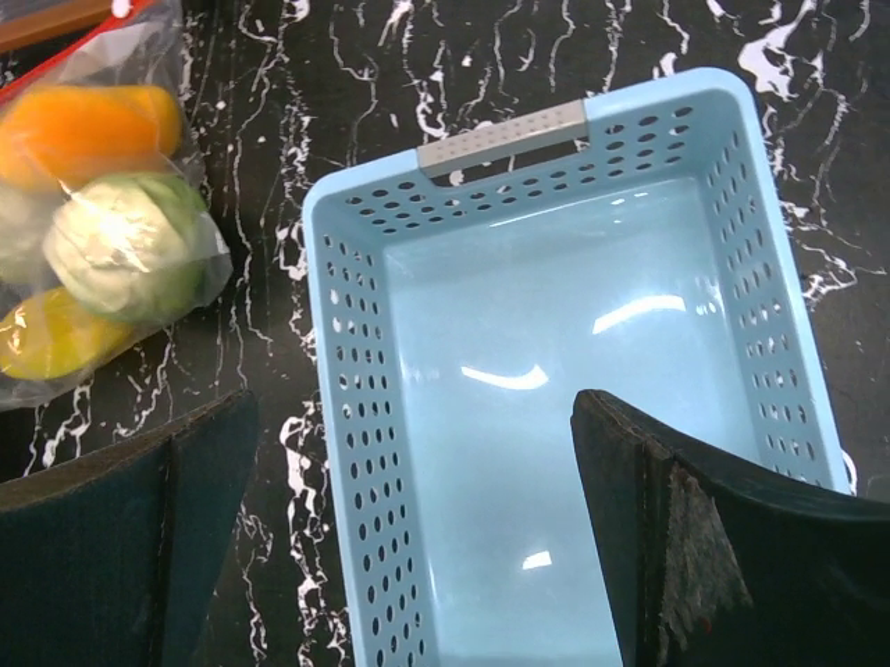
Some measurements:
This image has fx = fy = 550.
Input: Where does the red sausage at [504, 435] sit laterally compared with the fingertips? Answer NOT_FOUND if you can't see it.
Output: NOT_FOUND
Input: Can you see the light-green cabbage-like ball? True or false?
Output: true
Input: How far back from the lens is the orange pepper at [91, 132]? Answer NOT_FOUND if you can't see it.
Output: 32.2 cm
